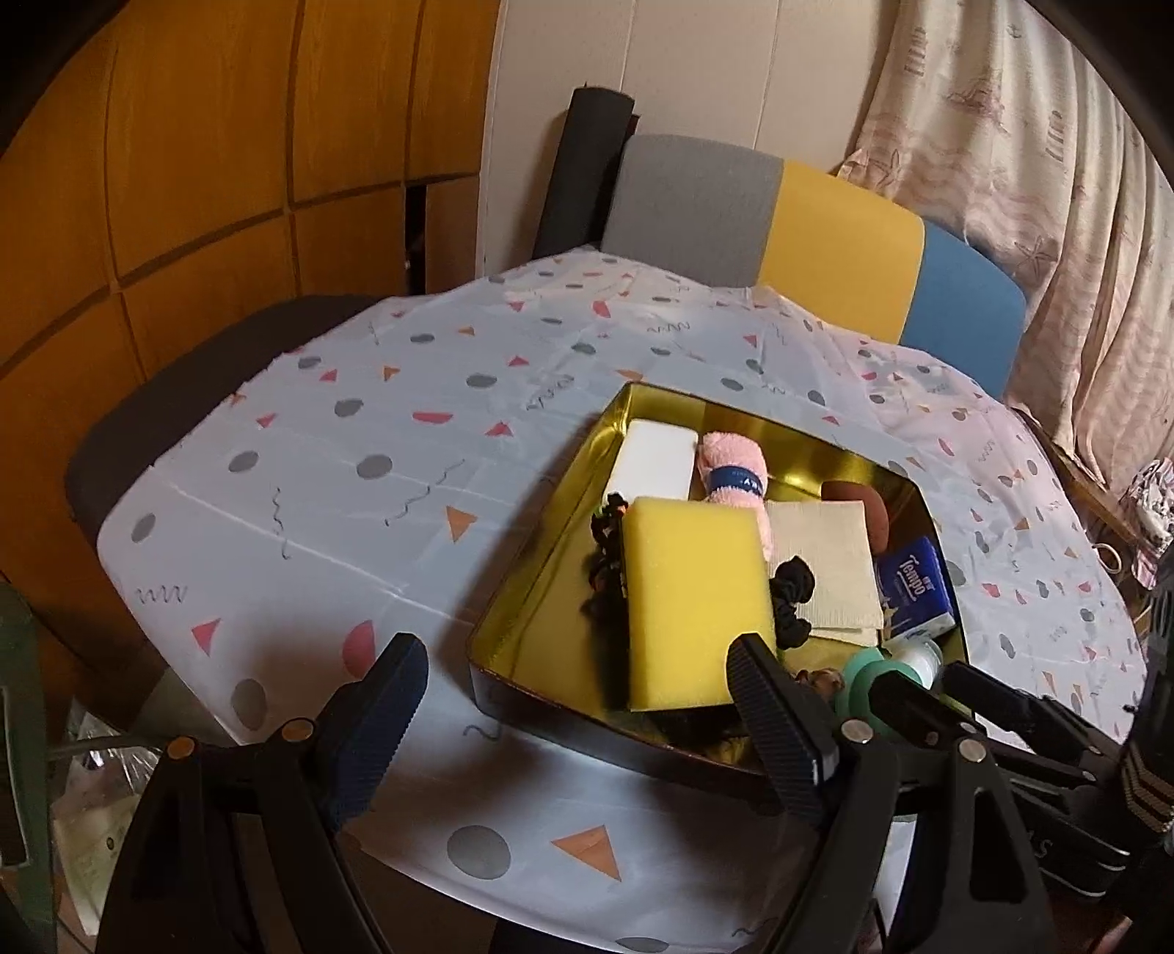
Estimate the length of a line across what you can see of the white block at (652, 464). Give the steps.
True span ≈ 5.7 cm
Opposite edges: (615, 457), (692, 472)
Span in the image = √((692 − 615)² + (472 − 457)²) = 78 px
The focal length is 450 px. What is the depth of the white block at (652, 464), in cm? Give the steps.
Distance = focal length × true span ÷ span in the image = 450 × 5.7 ÷ 78 = 32.9 cm
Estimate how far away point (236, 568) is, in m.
0.244
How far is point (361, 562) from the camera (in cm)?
26.5
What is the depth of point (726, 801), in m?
0.183
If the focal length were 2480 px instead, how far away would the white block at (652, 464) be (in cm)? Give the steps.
Distance = focal length × true span ÷ span in the image = 2480 × 5.7 ÷ 78 = 181.2 cm
